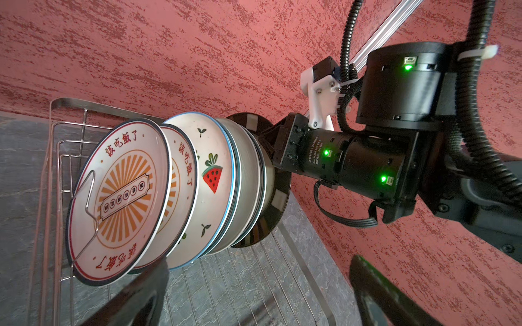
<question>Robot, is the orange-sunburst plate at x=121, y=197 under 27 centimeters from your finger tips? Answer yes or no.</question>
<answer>yes</answer>
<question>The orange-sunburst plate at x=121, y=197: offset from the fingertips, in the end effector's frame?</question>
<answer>16.8 centimeters to the left, then 5.0 centimeters down, then 11.9 centimeters forward</answer>
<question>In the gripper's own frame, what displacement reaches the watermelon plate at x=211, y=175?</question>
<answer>6.3 centimeters to the left, then 3.8 centimeters down, then 15.0 centimeters forward</answer>
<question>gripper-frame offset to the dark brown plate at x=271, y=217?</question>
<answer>2.0 centimeters to the right, then 11.1 centimeters down, then 15.4 centimeters forward</answer>
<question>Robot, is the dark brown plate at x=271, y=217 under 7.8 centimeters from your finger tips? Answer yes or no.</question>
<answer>no</answer>
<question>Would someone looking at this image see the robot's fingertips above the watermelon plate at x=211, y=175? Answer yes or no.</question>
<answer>no</answer>
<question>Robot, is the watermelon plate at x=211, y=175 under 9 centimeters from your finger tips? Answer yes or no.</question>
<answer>no</answer>
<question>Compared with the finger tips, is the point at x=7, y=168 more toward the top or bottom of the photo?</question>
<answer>top</answer>
